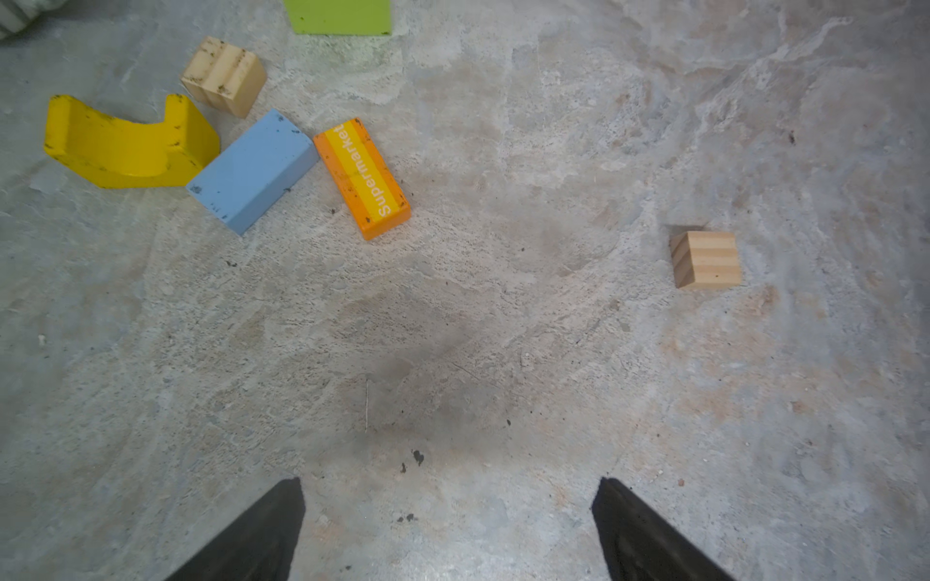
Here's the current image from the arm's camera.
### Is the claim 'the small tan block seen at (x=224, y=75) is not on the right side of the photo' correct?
yes

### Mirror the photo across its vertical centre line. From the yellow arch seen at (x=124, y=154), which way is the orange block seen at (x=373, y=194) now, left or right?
left

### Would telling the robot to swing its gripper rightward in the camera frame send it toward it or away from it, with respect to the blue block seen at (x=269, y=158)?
away from it

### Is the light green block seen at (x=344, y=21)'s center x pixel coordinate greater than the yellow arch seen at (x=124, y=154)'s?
yes

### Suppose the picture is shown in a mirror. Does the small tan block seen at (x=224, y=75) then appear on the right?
yes

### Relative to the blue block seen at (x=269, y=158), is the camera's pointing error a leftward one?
no

